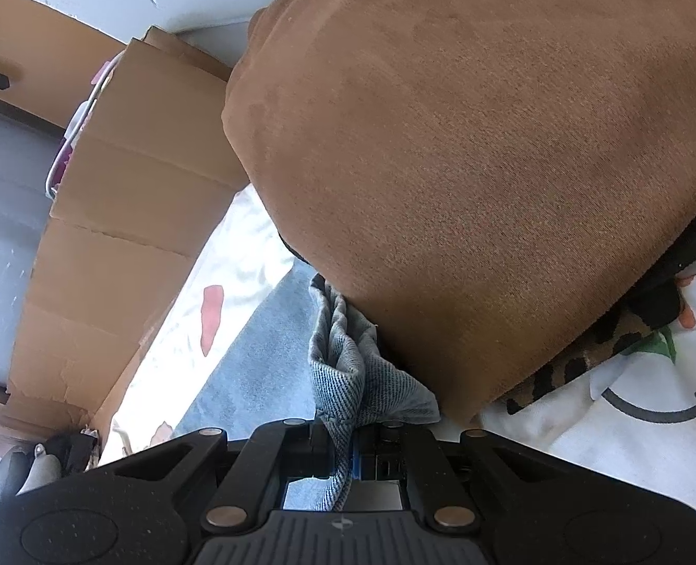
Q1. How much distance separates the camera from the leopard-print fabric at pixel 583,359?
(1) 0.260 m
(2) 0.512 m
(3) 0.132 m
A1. (3)

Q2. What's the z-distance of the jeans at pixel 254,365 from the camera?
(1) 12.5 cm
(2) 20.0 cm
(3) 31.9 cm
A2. (2)

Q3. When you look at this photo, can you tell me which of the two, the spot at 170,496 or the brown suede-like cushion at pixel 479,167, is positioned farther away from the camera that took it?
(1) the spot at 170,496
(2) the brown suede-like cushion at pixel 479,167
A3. (2)

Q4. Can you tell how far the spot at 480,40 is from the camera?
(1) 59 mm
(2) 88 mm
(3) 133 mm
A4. (3)

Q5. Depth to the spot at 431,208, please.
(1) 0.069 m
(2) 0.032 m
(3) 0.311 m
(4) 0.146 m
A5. (4)

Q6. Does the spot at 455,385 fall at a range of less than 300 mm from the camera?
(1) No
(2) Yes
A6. (2)

